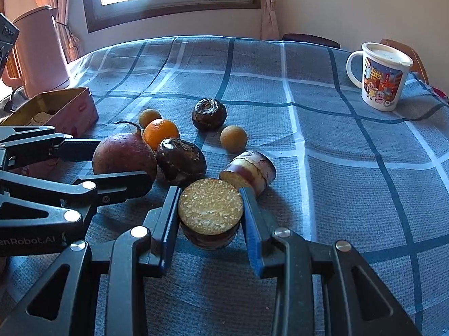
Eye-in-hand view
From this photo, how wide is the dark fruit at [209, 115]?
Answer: 0.039 m, roughly.
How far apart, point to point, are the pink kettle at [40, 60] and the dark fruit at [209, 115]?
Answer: ~0.451 m
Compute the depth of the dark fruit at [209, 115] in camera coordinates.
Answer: Looks like 0.226 m.
